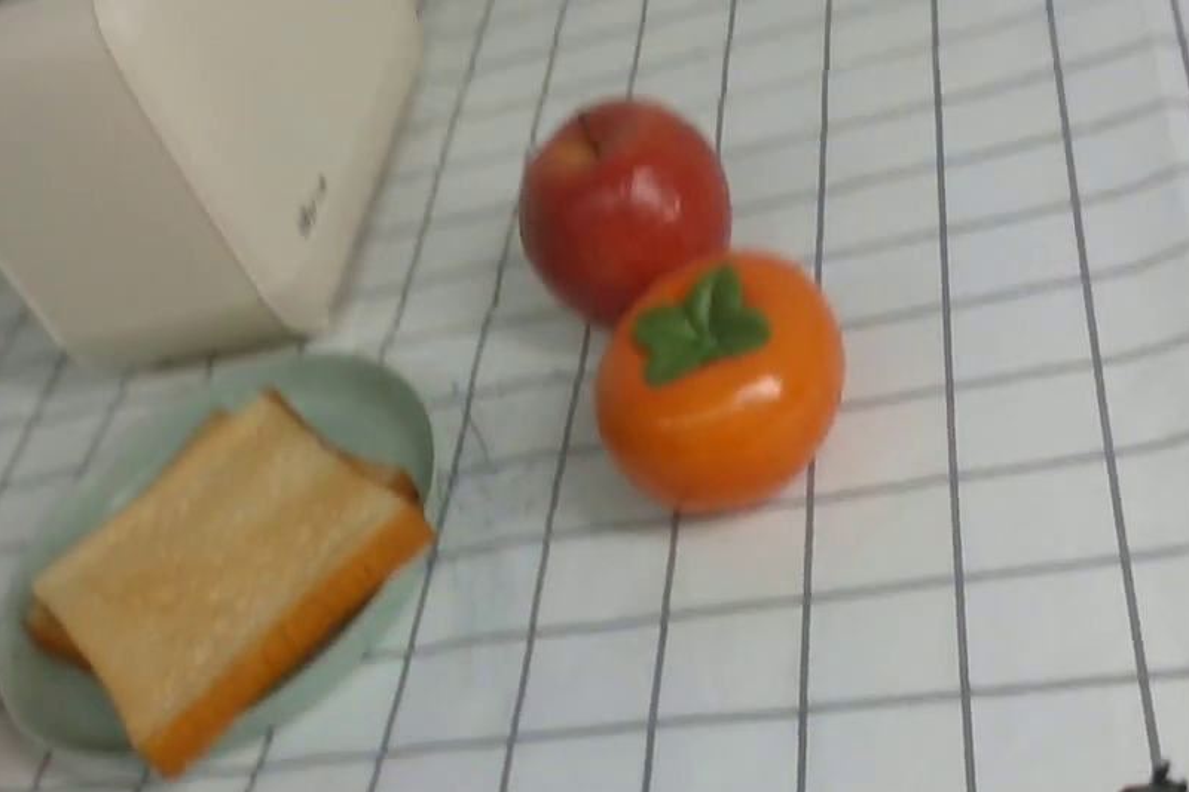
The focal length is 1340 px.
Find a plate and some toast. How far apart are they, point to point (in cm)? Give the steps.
Plate: at (357, 401), depth: about 55.4 cm
Toast: at (217, 580), depth: about 47.4 cm
Gap in the image plane: about 7.8 cm
Depth gap = 55.4 - 47.4 = 8.0 cm
Total distance = sqrt(gap in the image plane^2 + depth gap^2) = sqrt(7.8^2 + 8.0^2) = 11.2 cm
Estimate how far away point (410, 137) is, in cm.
68.9
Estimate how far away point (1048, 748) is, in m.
0.364
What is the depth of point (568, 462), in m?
0.499
